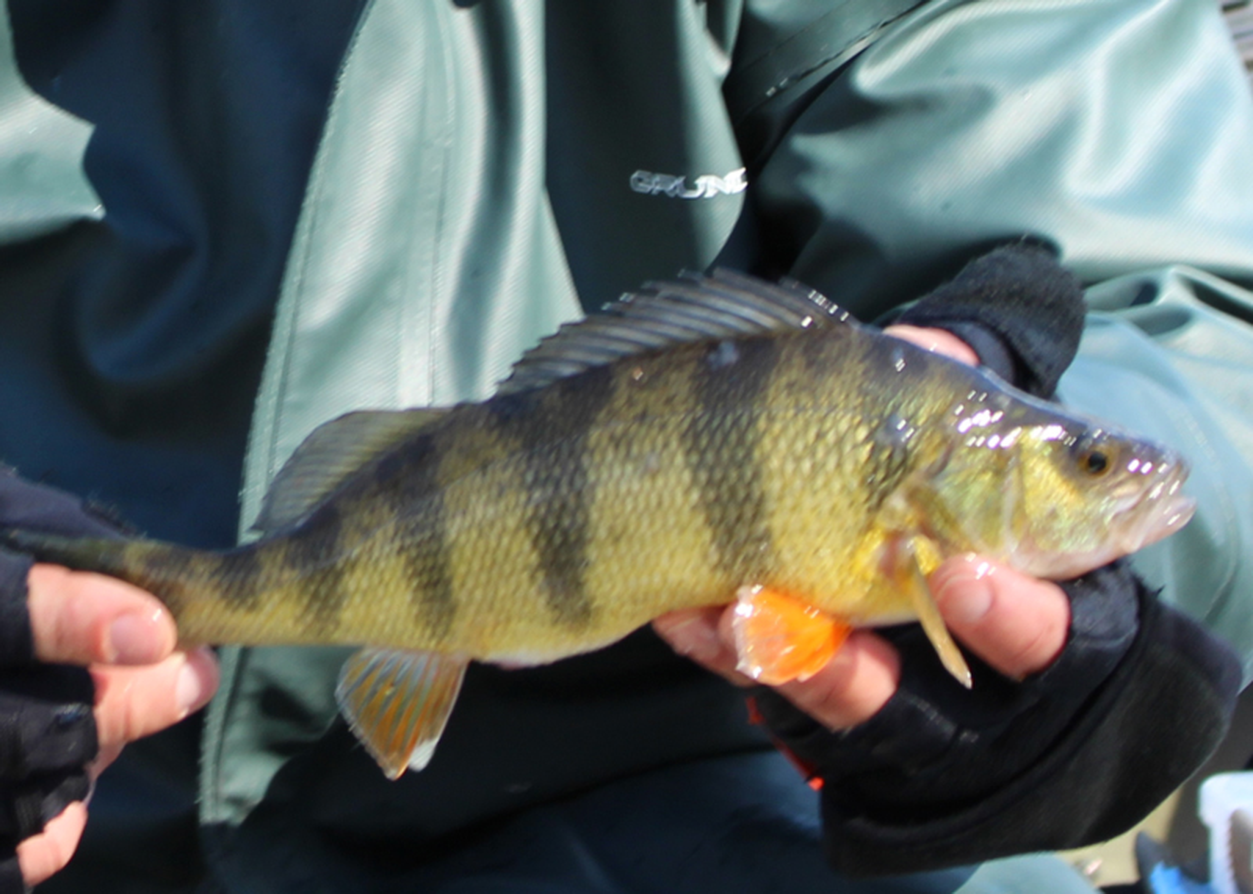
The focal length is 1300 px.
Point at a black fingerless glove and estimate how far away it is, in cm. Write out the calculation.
Location: (1040, 720)
Edges: (993, 857), (1068, 274)
Span in pixels = √((1068 − 993)² + (857 − 274)²) = 588 px
True span ≈ 14.2 cm
Depth = focal length × true span ÷ span in pixels = 1300 × 14.2 ÷ 588 = 31.4 cm
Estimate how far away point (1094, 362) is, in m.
0.35
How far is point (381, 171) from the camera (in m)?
0.35
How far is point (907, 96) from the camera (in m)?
0.38
